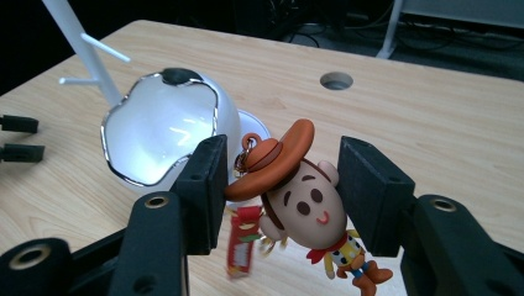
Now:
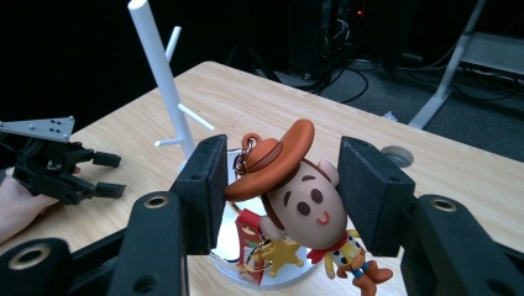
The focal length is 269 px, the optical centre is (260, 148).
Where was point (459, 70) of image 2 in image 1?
[401, 25]
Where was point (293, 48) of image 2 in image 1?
[239, 14]
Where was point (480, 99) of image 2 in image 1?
[422, 49]
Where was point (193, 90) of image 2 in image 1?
[122, 49]
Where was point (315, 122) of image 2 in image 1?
[254, 61]
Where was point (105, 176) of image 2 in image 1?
[22, 144]
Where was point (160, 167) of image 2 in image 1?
[87, 125]
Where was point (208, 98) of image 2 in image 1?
[139, 54]
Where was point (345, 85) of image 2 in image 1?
hidden
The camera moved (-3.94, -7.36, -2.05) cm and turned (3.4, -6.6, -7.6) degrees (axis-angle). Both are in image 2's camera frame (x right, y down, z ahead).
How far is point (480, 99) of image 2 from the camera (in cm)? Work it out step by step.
Same point in image 1: (422, 49)
Lens distortion: small
With the camera's turn undone = (422, 49) rotated by (-3.4, 6.6, 7.6) degrees = (476, 85)
Disparity in y = 85 − 99 = -14 px
Pixels from centre = 85 − 148 = -63 px
Depth = (focal length × move down − pixels from centre × move ahead) ÷ disparity = (269 × (-7.36) − (-63) × (-2.05)) ÷ (-14) = (-1979.84 − 129.15) ÷ (-14) = -2108.99 ÷ (-14) = 150.6 cm
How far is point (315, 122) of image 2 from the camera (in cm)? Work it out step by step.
Same point in image 1: (254, 61)
Lens distortion: small
With the camera's turn undone = (254, 61) rotated by (-3.4, 6.6, 7.6) degrees = (295, 80)
Disparity in y = 80 − 122 = -42 px
Pixels from centre = 80 − 148 = -68 px
Depth = (focal length × move down − pixels from centre × move ahead) ÷ disparity = (269 × (-7.36) − (-68) × (-2.05)) ÷ (-42) = (-1979.84 − 139.4) ÷ (-42) = -2119.24 ÷ (-42) = 50.5 cm
